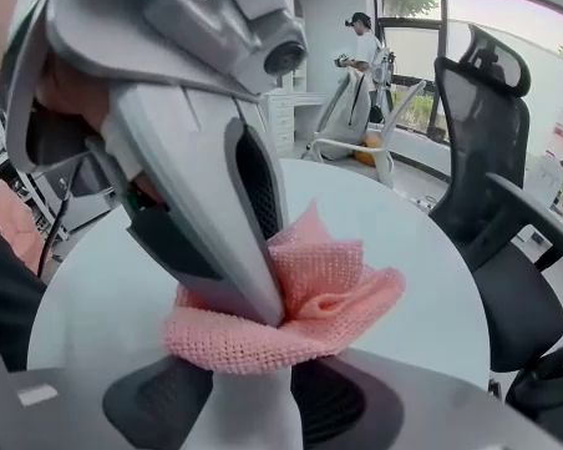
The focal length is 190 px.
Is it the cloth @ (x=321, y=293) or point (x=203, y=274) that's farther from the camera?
The farther one is the cloth @ (x=321, y=293).
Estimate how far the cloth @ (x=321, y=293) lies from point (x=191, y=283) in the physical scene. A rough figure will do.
Around 63 mm, point to point.
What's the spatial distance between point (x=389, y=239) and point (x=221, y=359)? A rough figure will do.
Approximately 197 mm.
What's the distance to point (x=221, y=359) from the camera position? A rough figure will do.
Around 66 mm.
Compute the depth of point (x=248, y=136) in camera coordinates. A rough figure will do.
It's about 99 mm away.
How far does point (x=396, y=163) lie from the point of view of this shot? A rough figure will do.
The camera is 2427 mm from point (x=396, y=163).
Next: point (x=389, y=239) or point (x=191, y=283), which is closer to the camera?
Point (x=191, y=283) is in front.
